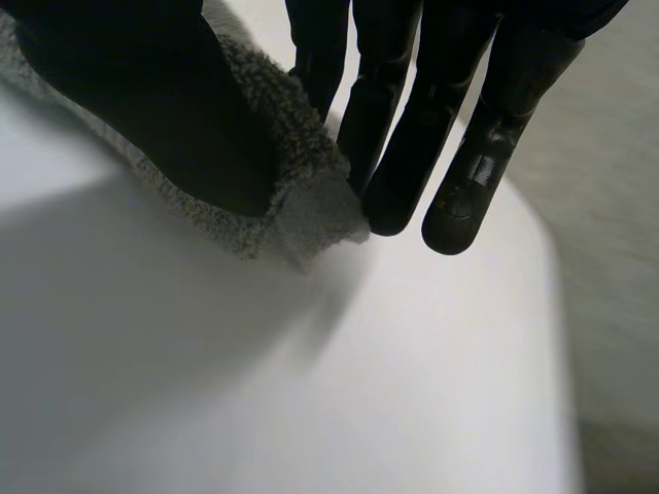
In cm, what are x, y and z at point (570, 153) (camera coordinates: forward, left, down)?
(57.2, -34.8, -12.8)

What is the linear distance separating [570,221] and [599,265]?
0.085 metres

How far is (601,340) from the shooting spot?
2.212 ft

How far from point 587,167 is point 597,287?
0.658 feet

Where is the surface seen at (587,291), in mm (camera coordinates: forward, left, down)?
(648, -421, 78)

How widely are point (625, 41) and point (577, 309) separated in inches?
15.73

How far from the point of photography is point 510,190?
1.932 feet

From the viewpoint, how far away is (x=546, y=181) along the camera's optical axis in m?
0.600

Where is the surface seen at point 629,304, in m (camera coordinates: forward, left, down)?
(0.630, -0.476, 0.095)

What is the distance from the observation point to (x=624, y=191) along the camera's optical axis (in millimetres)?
566

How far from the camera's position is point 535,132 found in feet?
1.890

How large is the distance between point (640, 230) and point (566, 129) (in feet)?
0.605

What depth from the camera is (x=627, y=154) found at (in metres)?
0.546

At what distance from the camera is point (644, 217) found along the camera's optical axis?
1.873 feet

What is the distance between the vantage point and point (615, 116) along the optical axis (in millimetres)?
533

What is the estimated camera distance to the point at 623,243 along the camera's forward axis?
595 mm
